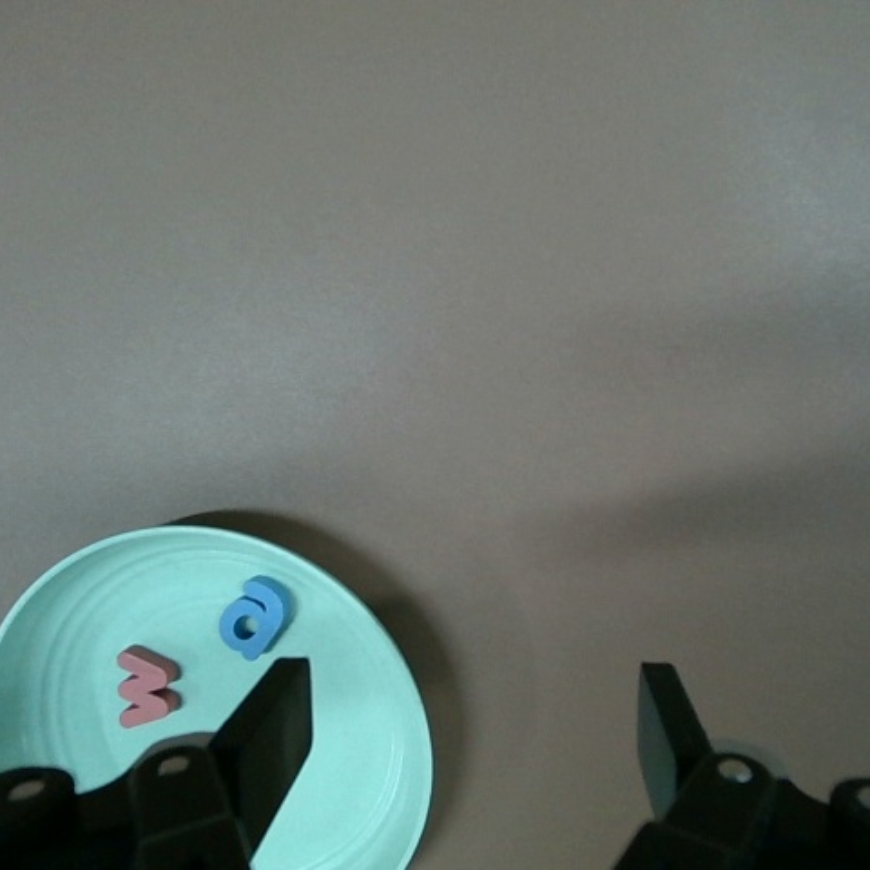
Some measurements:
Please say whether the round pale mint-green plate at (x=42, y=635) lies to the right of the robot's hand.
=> no
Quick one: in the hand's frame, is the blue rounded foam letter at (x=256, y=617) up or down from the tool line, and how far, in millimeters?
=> down by 25 mm
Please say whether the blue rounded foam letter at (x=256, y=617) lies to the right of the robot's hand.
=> no
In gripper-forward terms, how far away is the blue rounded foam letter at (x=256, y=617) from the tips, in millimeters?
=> 135 mm
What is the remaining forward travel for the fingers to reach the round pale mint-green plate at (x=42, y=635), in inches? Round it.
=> 6 in
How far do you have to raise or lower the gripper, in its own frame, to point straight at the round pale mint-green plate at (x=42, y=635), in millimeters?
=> down by 36 mm
